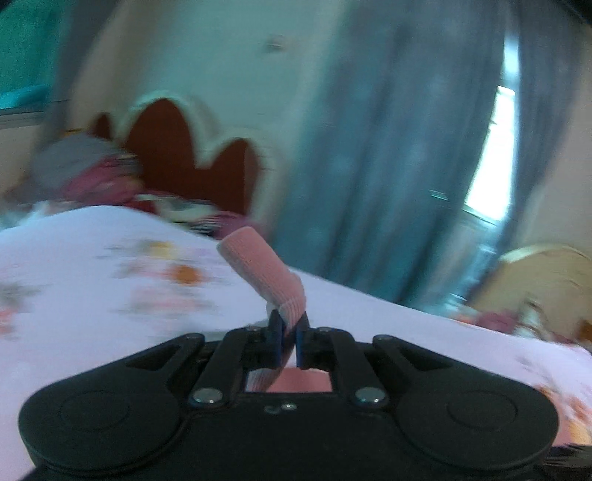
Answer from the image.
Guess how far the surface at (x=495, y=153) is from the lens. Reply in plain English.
Relative to the camera, the surface at (x=495, y=153) sits at a depth of 108 centimetres.

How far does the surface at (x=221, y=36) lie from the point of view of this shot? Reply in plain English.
Measured from the camera, the surface at (x=221, y=36) is 119 centimetres away.

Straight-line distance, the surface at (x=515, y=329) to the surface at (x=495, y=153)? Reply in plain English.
The actual distance between the surface at (x=515, y=329) and the surface at (x=495, y=153) is close to 104 centimetres.

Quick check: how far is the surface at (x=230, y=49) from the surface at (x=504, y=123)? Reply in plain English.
Measured in 3D, the distance from the surface at (x=230, y=49) to the surface at (x=504, y=123) is 155 centimetres.

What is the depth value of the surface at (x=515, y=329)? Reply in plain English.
From the viewpoint of this photo, the surface at (x=515, y=329) is 120 centimetres away.

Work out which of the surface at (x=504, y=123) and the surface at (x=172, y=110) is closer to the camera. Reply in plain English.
In the depth comparison of the surface at (x=504, y=123) and the surface at (x=172, y=110), the closer one is the surface at (x=504, y=123).

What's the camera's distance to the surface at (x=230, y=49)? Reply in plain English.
The z-distance from the camera to the surface at (x=230, y=49) is 122 centimetres.

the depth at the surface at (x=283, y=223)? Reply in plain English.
The surface at (x=283, y=223) lies at roughly 139 centimetres from the camera.

